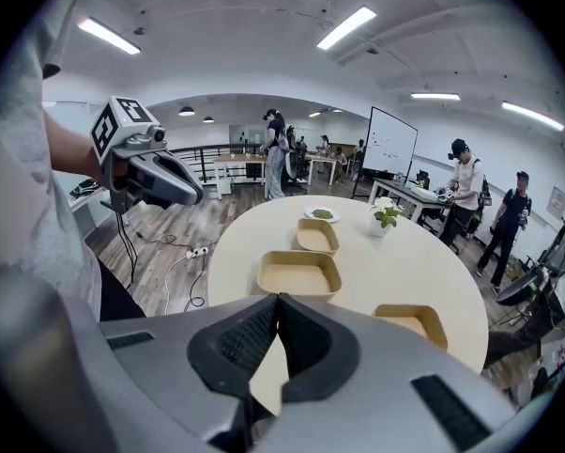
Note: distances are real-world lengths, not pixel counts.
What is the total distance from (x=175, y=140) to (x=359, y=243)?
18.859 ft

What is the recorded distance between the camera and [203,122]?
11.691ft

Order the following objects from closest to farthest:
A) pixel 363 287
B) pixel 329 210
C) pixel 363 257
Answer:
pixel 363 287 → pixel 363 257 → pixel 329 210

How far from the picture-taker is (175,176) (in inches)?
6.19

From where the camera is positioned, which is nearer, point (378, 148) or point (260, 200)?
point (378, 148)

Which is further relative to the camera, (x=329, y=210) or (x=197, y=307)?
(x=197, y=307)

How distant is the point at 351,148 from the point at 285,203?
5.228 meters

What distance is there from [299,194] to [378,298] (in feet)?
10.097

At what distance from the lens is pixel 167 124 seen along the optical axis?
10.698 ft

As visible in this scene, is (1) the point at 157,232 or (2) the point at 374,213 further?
(1) the point at 157,232

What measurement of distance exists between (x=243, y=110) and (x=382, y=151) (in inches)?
164.41

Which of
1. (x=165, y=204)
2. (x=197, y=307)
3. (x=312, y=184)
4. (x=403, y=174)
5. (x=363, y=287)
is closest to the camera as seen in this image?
(x=165, y=204)

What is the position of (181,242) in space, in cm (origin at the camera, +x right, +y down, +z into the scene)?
(-124.6, 19.4, 153.2)

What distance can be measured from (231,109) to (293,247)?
201.75 inches

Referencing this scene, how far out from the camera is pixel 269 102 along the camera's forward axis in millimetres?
3642

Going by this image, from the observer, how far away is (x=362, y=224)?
0.583 metres

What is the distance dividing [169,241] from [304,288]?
1.920 metres

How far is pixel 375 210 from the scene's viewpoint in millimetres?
476

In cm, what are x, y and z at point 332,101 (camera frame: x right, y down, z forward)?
(133.1, -329.8, 289.5)

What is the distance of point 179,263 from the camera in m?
1.251

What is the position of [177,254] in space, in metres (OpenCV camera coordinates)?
(-1.167, 0.312, 1.359)

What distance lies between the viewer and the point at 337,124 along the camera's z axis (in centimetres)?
438.0

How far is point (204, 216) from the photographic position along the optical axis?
207.3cm
